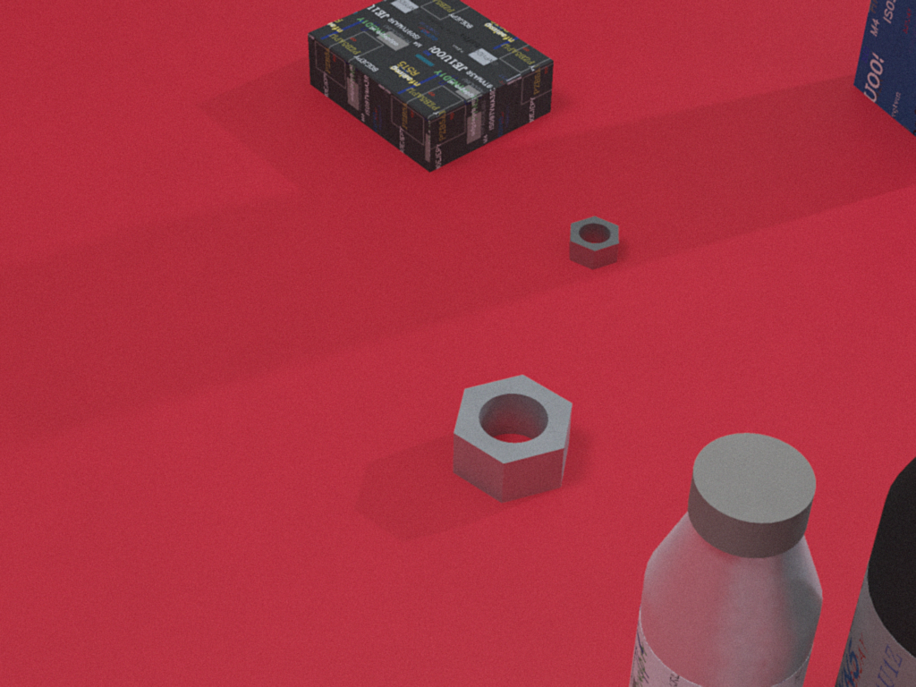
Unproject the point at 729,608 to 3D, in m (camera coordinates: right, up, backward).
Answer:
(0.068, -0.066, -0.435)

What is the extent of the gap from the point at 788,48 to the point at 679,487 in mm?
290

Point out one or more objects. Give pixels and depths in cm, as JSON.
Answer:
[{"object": "bottle", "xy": [733, 574], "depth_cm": 43.1}, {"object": "nut", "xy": [505, 460], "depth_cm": 59.4}]

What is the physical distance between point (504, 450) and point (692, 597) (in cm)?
16.7

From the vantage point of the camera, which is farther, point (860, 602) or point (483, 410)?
point (483, 410)

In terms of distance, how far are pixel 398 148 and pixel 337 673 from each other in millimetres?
277

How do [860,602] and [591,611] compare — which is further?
[591,611]

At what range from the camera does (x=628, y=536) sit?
597mm

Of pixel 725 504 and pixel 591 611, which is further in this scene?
pixel 591 611

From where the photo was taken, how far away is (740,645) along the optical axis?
1.438 ft

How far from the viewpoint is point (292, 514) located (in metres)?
0.602

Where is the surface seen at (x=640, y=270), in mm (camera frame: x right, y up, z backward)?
(73, 29, -700)

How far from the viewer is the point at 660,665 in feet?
1.499

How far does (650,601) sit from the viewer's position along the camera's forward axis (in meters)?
0.452

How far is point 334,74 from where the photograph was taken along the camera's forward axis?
770mm

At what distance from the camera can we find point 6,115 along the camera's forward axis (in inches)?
30.35

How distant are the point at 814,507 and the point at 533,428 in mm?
102

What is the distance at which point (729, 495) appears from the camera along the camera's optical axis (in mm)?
423
